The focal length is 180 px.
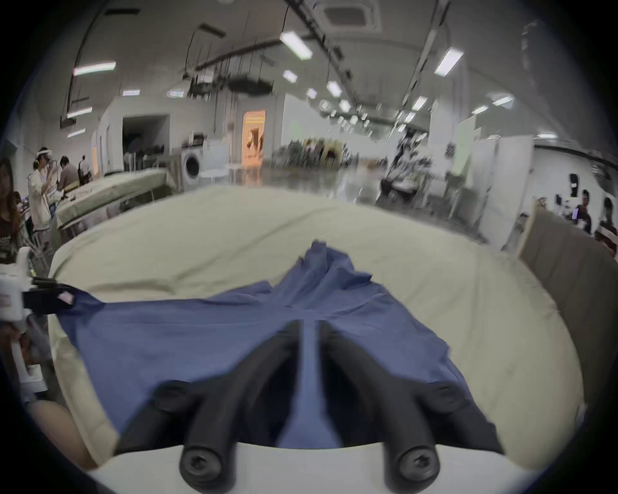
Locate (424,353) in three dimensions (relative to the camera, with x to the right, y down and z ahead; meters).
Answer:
(0.167, 0.153, 0.202)

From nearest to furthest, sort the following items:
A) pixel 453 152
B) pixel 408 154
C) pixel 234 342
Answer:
pixel 234 342, pixel 408 154, pixel 453 152

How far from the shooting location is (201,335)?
0.20 m

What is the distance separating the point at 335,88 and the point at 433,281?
848.7 cm

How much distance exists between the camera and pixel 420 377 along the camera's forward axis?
149 mm

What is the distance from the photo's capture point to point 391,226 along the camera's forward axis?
66.8 centimetres

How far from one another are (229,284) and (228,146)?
2980mm

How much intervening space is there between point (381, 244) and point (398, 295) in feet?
0.74

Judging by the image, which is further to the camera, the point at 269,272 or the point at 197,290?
the point at 269,272

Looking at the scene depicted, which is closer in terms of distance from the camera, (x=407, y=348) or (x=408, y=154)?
(x=407, y=348)

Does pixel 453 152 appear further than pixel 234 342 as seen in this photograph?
Yes

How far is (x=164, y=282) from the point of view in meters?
0.27

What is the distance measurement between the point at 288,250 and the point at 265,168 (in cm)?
632.3

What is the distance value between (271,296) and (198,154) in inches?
107.07

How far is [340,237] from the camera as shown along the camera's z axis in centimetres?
52.1

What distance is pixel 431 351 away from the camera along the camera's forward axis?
0.20m

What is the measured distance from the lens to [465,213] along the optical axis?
2804 mm

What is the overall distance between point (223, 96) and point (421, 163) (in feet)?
25.36

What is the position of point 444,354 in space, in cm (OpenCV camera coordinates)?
(20.5, 16.2, 19.6)

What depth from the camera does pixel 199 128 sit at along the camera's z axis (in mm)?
5548

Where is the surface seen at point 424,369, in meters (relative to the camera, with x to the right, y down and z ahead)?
(0.157, 0.166, 0.181)

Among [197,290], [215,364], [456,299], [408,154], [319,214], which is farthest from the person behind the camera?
[408,154]

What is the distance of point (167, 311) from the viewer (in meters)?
0.22
